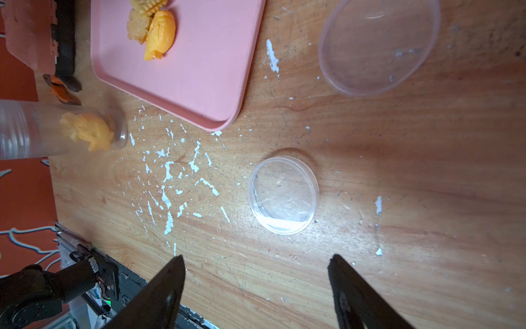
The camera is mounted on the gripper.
Prompt: Which direction, left or right, do you sweep the tan cookie located at <137, 25> to get it closer to the gripper, as the camera sees it?
Response: Right.

Prompt: Should a hand pushing the tan cookie located at <137, 25> toward the gripper rest on its right side, camera's view?
Response: No.

